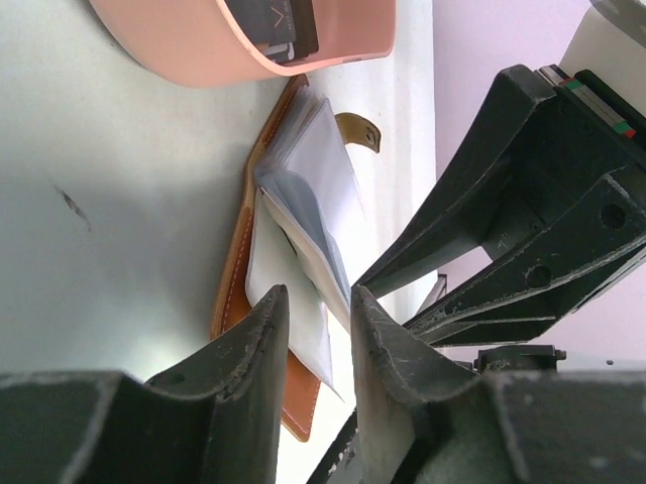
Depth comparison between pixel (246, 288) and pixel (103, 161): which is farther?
Pixel (246, 288).
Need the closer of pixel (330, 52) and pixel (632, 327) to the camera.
Pixel (330, 52).
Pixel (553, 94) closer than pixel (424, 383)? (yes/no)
No.
